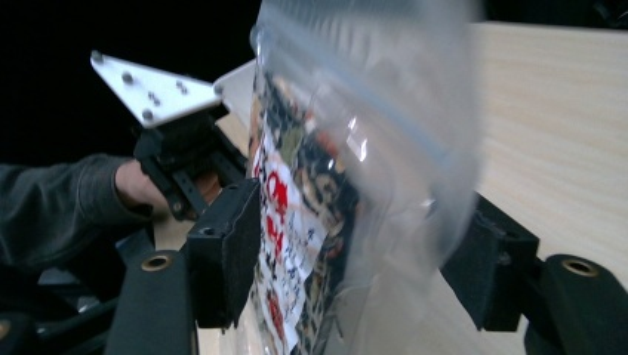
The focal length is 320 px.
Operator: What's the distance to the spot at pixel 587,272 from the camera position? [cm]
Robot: 6.3 cm
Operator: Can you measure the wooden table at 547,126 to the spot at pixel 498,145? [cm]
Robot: 4.9 cm
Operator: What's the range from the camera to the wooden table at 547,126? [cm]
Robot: 30.9 cm
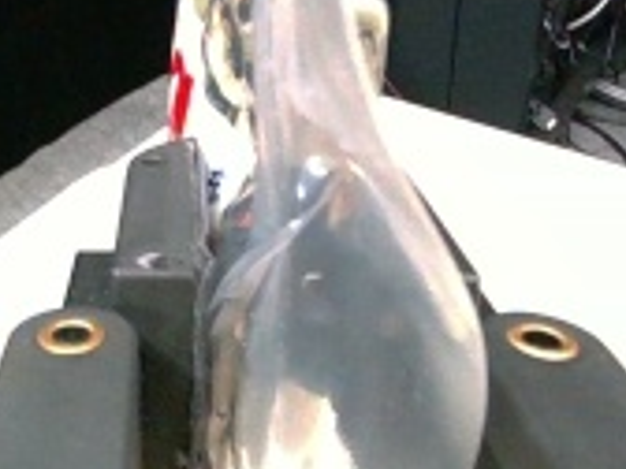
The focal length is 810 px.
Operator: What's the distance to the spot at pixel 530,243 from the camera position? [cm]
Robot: 36.1 cm
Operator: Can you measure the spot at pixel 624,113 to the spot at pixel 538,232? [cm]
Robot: 142.5 cm
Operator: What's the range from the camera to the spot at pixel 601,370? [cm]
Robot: 7.4 cm
